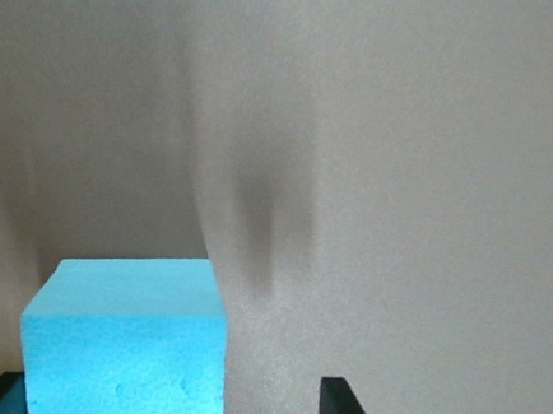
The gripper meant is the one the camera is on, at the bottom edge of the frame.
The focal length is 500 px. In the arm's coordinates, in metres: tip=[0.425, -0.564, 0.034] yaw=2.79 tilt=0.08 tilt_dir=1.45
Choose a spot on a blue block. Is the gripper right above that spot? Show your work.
Blue block: at (124, 334)
Where the gripper would land: (175, 402)
Offset right in the image ≈ -0.012 m
Offset up in the image ≈ 0.035 m
Image right, in the arm's axes = (cos(yaw), sin(yaw)) = (cos(2.79), sin(2.79)) = (-0.939, 0.344)
Image up, in the arm's axes = (-sin(yaw), cos(yaw)) = (-0.344, -0.939)
Move = offset right · image right + offset up · image up = -0.012 · (-0.939, 0.344) + 0.035 · (-0.344, -0.939) = (-0.001, -0.037) m
Target = tip + move = (0.425, -0.564) + (-0.001, -0.037) = (0.424, -0.601) m
Length of the move = √((-0.001)² + (-0.037)²) = 0.037 m
Lined up (within 0.02 m)? 0.037 ≥ 0.02, so no
